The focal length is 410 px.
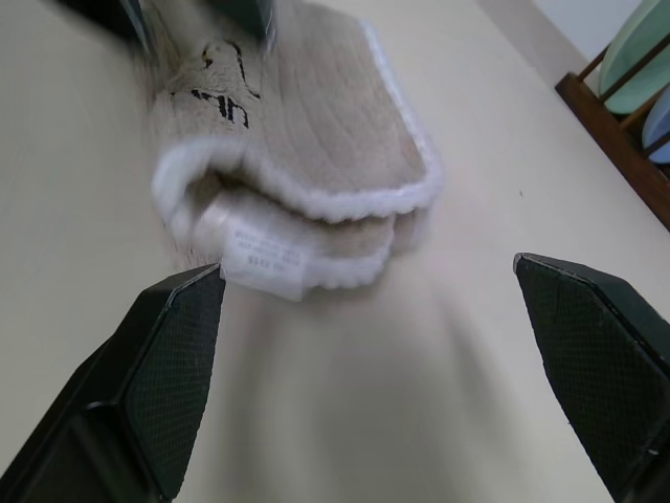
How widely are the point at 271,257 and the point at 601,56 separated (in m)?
0.441

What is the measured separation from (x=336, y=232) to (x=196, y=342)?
0.077 meters

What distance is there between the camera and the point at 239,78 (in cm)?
14.3

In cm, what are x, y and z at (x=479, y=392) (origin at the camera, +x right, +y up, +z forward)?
(6.0, -5.6, 16.3)

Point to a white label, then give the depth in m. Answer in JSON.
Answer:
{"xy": [266, 257], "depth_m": 0.130}

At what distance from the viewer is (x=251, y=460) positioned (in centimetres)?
12.0

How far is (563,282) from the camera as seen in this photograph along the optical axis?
0.082m

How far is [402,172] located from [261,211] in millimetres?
71

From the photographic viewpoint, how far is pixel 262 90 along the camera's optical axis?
6.07 inches

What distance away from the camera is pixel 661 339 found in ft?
0.203

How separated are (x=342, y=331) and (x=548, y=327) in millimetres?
81

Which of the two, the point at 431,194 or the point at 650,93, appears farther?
the point at 650,93

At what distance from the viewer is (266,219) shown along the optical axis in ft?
0.422

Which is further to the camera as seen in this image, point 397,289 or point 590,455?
point 397,289

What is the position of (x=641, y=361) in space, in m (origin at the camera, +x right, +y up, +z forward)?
(0.047, -0.017, 0.061)

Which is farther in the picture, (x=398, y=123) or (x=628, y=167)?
(x=628, y=167)

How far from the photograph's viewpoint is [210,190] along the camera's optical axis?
120 millimetres

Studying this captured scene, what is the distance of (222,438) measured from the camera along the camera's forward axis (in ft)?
0.393
